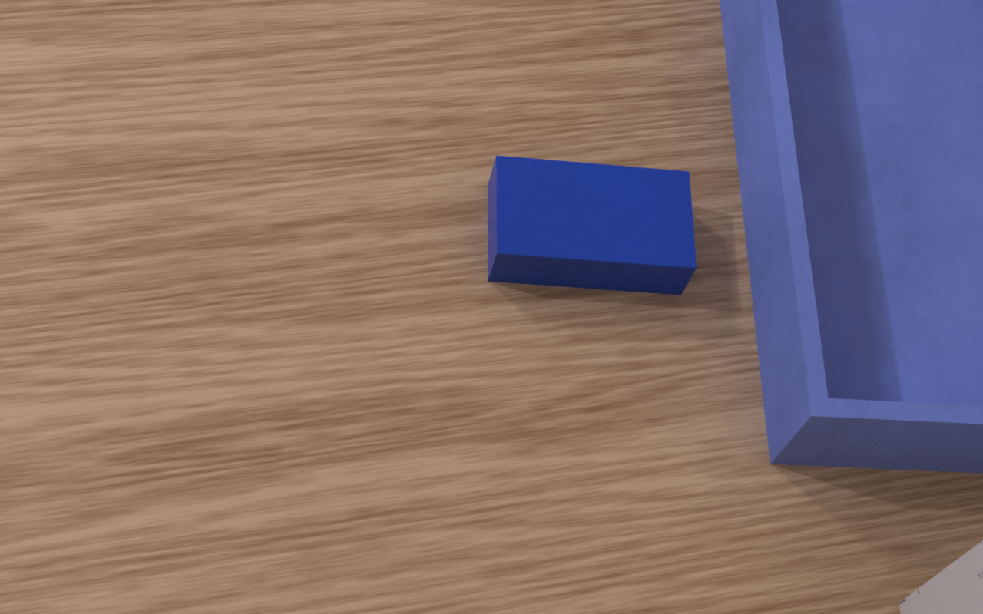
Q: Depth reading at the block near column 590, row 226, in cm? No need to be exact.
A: 56cm
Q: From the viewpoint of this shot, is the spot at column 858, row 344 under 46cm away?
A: Nope
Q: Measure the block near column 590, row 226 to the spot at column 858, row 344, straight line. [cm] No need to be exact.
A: 11cm
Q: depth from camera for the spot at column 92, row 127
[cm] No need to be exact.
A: 57cm
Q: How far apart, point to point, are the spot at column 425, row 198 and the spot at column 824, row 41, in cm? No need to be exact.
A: 19cm
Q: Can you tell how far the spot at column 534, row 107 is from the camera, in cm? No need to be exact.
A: 61cm
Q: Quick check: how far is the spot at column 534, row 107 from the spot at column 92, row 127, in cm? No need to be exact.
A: 17cm
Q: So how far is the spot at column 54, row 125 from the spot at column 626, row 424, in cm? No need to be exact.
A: 24cm
